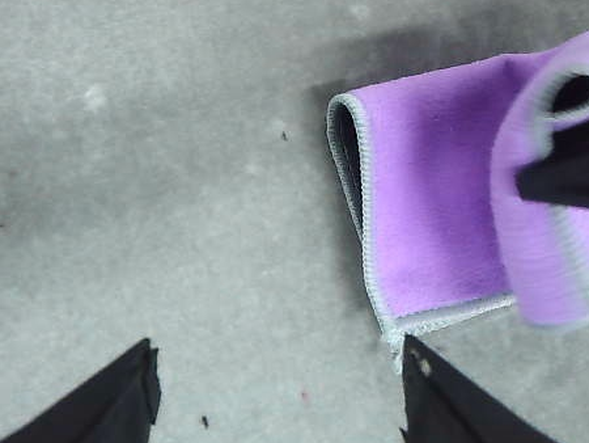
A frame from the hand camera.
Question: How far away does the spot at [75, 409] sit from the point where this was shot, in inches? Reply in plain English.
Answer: From the viewpoint of this photo, the spot at [75, 409] is 3.7 in away.

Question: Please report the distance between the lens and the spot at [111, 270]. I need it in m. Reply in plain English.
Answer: The distance between the lens and the spot at [111, 270] is 0.238 m.

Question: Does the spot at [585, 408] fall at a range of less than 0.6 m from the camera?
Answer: yes

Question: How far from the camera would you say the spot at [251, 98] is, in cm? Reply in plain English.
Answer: The spot at [251, 98] has a depth from the camera of 26.0 cm.

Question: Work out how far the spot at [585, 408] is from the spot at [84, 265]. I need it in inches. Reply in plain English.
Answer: As the crow flies, the spot at [585, 408] to the spot at [84, 265] is 10.0 in.

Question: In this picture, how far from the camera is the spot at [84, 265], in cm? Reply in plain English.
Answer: The range from the camera to the spot at [84, 265] is 23.5 cm.

